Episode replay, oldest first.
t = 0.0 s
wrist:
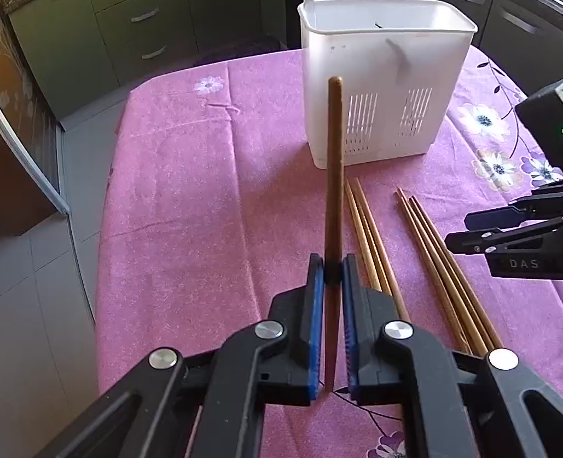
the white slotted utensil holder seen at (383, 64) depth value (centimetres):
22.5
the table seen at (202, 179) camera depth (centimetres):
34.1
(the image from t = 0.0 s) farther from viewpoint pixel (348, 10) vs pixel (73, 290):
pixel (73, 290)
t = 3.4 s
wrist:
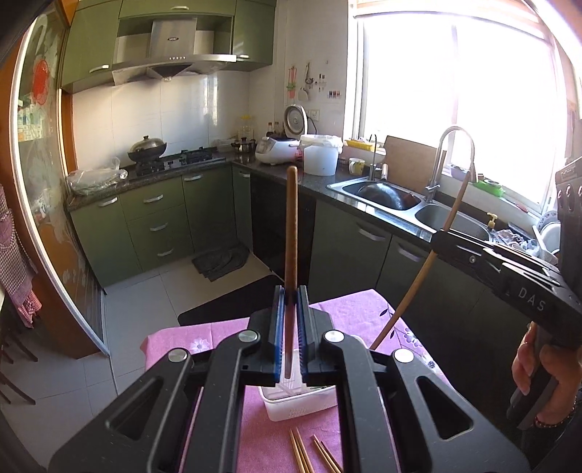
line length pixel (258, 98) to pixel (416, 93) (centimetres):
139.8
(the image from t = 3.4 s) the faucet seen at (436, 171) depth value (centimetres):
87.7
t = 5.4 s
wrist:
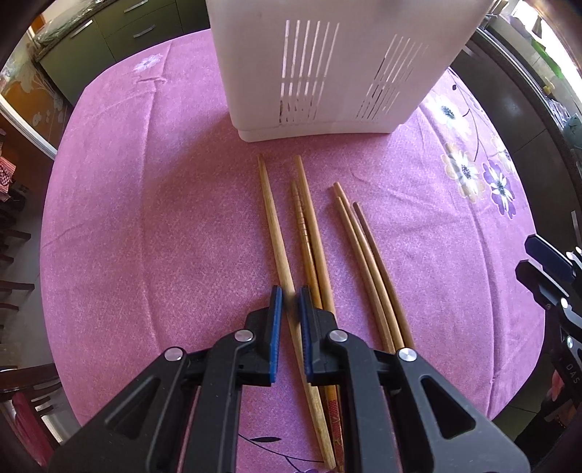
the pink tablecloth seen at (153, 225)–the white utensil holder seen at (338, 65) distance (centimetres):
14.8
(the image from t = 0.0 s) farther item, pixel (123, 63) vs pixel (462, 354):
pixel (123, 63)
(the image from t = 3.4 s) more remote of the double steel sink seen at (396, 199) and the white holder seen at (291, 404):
double steel sink
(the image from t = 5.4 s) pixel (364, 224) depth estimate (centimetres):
13.9
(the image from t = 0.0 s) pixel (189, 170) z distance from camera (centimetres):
35.0
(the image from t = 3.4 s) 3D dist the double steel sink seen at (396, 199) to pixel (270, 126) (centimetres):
125.2
